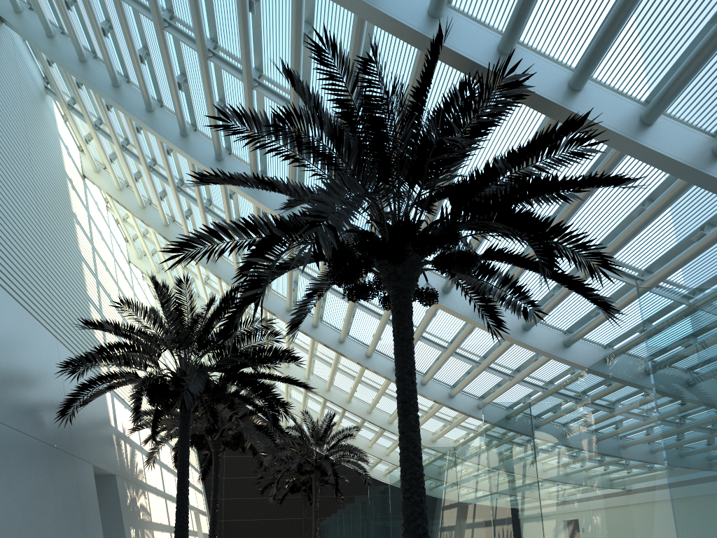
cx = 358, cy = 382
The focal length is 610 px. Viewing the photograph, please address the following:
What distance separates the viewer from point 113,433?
15.9m

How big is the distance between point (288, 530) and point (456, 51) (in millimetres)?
31324

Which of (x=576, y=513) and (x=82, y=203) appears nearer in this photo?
(x=576, y=513)

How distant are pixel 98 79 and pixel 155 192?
4195 millimetres

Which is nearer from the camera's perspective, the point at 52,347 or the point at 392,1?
the point at 392,1

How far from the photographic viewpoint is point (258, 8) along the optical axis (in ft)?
30.7

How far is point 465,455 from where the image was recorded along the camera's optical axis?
843 cm

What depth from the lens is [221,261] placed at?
63.3ft

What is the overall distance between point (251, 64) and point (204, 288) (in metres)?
13.3

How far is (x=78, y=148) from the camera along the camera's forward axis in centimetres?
1972

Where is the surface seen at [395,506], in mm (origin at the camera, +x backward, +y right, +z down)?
(-11478, 704, 2334)

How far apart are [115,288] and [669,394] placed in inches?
803

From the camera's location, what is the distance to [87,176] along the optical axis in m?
19.5

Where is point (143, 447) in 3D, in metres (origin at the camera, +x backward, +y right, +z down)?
(-18.19, -6.42, 1.95)

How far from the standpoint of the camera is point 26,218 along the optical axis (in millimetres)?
12520

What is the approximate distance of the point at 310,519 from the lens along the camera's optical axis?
3585cm

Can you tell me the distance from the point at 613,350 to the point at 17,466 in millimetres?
11354

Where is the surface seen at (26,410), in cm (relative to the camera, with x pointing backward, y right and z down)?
(-1015, -553, 47)

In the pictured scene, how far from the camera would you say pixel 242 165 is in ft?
44.0

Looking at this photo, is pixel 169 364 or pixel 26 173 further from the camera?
pixel 169 364

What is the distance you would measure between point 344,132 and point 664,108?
3.91 m

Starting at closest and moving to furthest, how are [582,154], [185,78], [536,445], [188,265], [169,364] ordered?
[536,445] < [582,154] < [185,78] < [188,265] < [169,364]

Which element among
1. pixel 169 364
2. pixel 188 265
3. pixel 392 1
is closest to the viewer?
pixel 392 1
